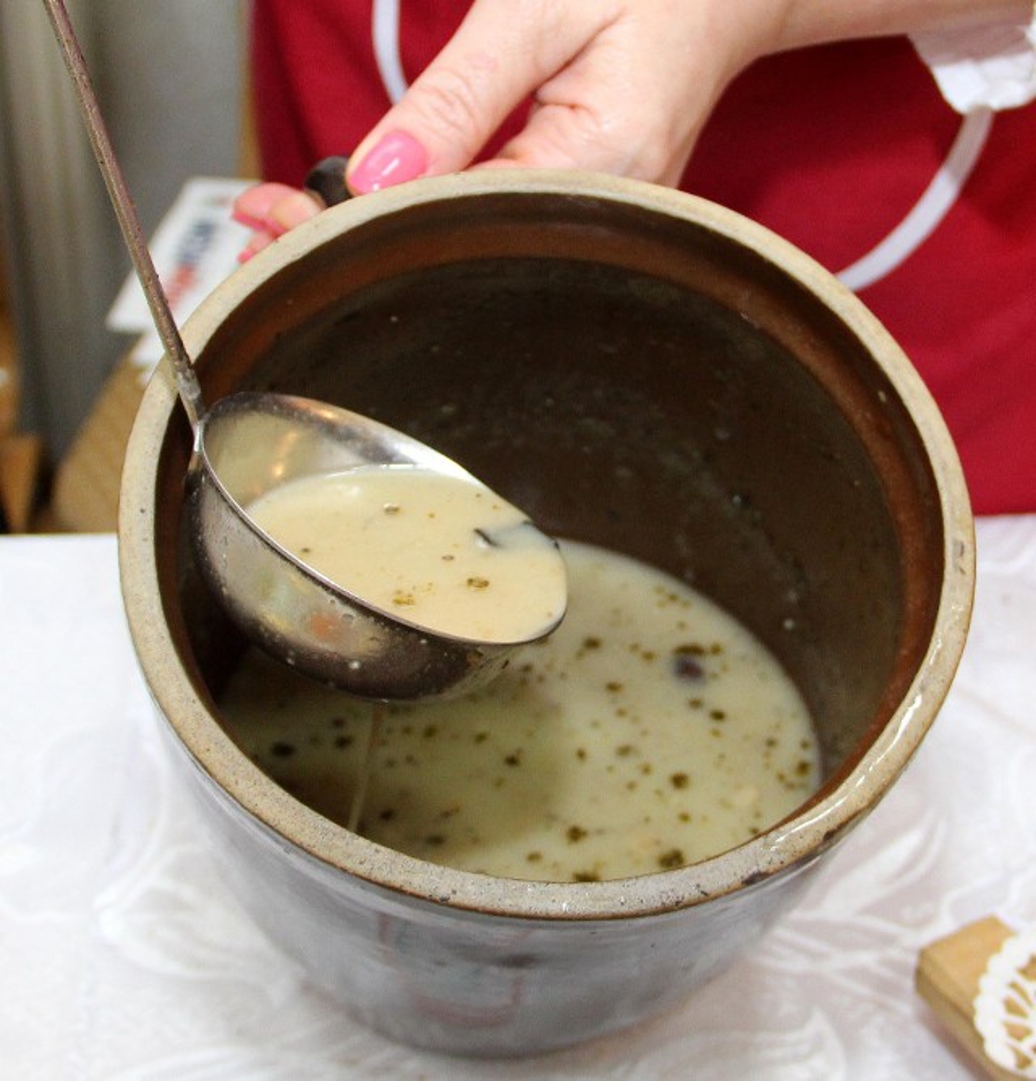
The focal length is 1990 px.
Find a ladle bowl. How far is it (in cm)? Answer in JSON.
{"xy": [285, 581], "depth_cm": 47.9}
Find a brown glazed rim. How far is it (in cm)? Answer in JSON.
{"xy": [462, 882], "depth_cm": 41.1}
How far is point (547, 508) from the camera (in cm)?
62.3
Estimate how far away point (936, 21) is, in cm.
61.2
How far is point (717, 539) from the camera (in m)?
0.60
